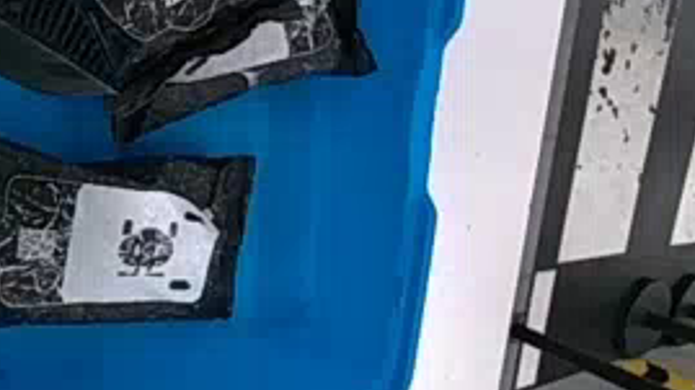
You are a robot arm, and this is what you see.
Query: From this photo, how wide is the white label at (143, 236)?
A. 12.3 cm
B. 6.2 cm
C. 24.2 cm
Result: B
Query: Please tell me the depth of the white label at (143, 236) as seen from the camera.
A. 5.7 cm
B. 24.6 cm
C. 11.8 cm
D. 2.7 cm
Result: B
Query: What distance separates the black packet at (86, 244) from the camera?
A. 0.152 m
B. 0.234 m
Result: B
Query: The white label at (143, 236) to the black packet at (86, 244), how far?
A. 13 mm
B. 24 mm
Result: B
